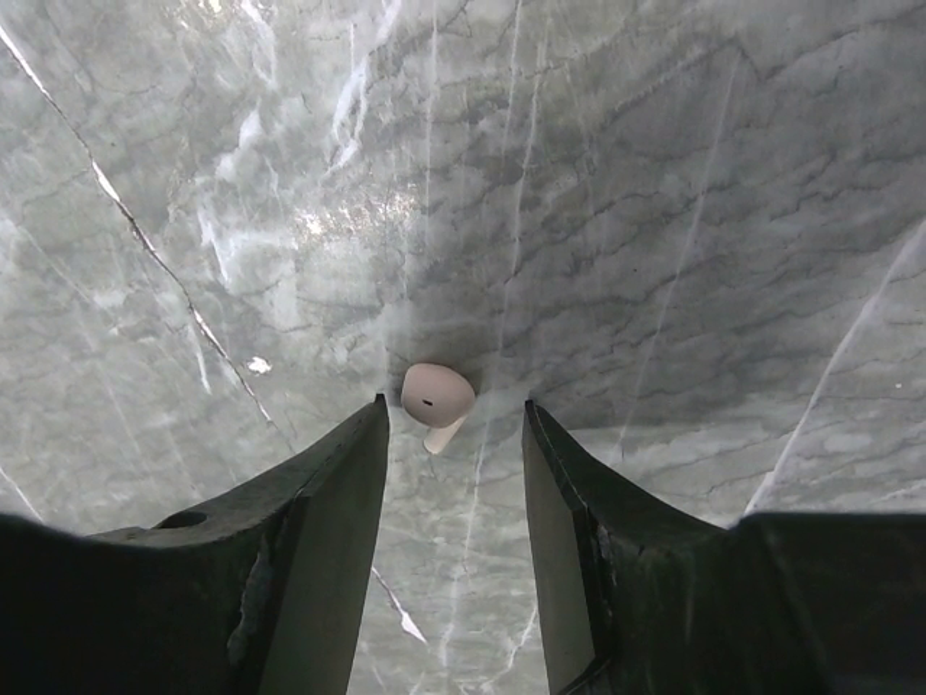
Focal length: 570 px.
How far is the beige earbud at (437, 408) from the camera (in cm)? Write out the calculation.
Actual size ≈ 1.9 cm
Opposite edges: (404, 383), (460, 425)
Size in pixels = sqrt((460 - 404)^2 + (425 - 383)^2) = 70 px
Depth = focal length * actual size / size in pixels = 570 * 1.9 / 70 = 15.5 cm
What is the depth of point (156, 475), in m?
0.199
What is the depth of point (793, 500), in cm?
15.2
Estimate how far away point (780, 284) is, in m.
0.116
